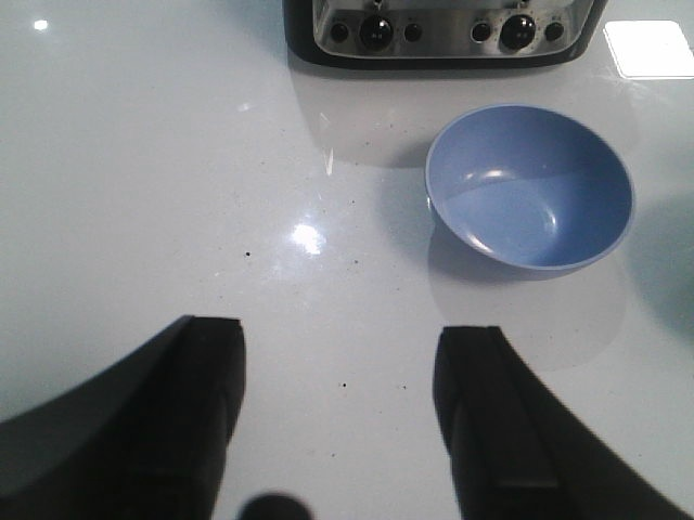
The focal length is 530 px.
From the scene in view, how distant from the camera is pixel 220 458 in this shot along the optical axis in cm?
9.3

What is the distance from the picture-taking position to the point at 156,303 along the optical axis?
1.176 ft

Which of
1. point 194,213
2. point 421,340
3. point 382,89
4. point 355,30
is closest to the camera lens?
point 421,340

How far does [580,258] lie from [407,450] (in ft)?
0.526

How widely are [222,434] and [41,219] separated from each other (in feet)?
1.196

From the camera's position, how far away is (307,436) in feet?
1.038

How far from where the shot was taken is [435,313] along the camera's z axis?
35.7 cm

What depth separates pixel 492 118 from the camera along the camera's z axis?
38.4cm

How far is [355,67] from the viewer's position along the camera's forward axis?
1.497 feet

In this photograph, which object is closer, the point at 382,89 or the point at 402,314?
the point at 402,314

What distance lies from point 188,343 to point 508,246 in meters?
0.316

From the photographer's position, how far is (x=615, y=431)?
1.049 feet

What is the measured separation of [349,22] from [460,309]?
0.795 feet

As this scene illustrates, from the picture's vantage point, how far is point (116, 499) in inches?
2.92

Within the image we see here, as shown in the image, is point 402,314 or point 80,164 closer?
point 402,314

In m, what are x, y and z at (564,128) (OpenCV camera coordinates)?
(0.154, -0.077, 0.381)

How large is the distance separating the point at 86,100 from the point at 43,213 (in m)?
0.115

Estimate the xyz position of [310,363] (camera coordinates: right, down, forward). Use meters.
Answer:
(-0.024, 0.081, 0.339)

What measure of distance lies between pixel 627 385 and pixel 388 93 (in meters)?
0.287

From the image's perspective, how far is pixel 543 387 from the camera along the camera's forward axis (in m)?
0.093

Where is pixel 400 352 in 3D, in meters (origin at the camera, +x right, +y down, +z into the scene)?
(0.034, 0.075, 0.343)

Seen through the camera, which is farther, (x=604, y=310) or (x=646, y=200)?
(x=646, y=200)

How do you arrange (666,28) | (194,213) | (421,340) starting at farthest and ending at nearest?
(666,28)
(194,213)
(421,340)
